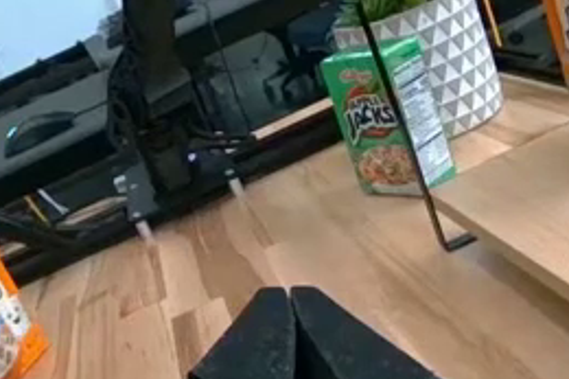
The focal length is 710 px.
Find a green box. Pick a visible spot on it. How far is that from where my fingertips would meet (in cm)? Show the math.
Where the fingertips would meet: pixel (295, 318), depth ~ 10.9 cm
Green box: pixel (377, 141), depth ~ 58.7 cm
Forward = object depth - fingertip depth = 58.7 - 10.9 = 47.8 cm
Right of the fingertips ~ 11.4 cm
Down from the fingertips ~ -6.4 cm
Distance = sqrt(forward**2 + right**2 + down**2) = sqrt(47.8**2 + 11.4**2 + (-6.4)**2) = 49.6 cm
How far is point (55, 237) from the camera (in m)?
0.775
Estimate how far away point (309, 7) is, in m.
1.113
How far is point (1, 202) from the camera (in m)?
1.121
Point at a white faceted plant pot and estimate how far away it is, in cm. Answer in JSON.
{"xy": [445, 20], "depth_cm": 62.0}
